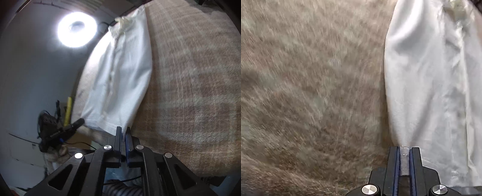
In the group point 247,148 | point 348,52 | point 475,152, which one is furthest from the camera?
point 475,152

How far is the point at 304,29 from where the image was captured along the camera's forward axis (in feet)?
0.54

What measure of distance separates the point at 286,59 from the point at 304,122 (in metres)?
0.05

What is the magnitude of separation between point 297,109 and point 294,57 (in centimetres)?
4.5

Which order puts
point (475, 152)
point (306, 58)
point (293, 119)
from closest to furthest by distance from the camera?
point (293, 119)
point (306, 58)
point (475, 152)

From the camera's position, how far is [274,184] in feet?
0.35

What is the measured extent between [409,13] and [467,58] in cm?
13.0

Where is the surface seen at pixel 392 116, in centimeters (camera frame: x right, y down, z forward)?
(2.7, 1.6, 16.6)

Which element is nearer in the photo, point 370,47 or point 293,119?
point 293,119

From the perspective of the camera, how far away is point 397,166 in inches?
4.22

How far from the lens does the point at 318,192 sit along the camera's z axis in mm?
119

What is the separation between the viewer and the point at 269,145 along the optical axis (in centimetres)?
11.7

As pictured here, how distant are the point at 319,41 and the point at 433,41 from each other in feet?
0.54

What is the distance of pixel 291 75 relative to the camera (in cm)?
14.3

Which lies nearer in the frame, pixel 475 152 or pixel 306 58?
pixel 306 58

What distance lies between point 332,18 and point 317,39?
0.114ft

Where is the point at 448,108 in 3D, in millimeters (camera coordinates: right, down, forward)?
(102, 12, 207)

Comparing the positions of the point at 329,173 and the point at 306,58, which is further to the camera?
the point at 306,58

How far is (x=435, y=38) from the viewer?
0.834ft

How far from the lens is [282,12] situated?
15.9cm

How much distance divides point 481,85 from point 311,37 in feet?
0.90

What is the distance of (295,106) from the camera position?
0.14m

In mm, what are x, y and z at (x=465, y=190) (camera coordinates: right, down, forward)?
(106, 99, 162)
